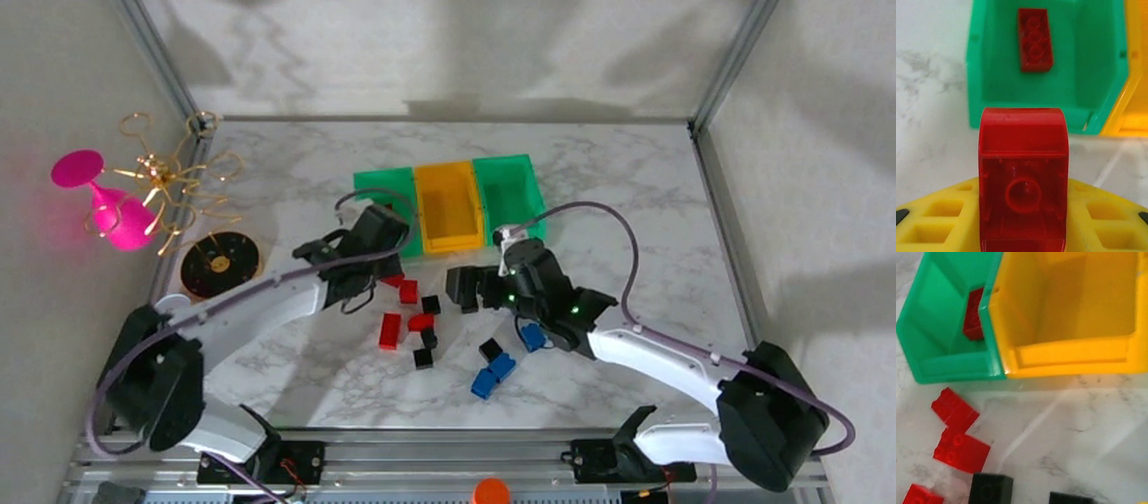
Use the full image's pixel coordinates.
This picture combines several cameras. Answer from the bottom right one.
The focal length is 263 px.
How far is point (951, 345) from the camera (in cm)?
34.3
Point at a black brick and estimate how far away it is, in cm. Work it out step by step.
Position in the image: (989, 492)
Opposite edges: (970, 489), (1011, 496)
Apparent size = √((1011 − 970)² + (496 − 489)²) = 42 px
Actual size ≈ 3.6 cm
Depth = focal length × actual size ÷ apparent size = 263 × 3.6 ÷ 42 = 22.5 cm
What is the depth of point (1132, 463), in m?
0.20
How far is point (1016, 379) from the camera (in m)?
0.28
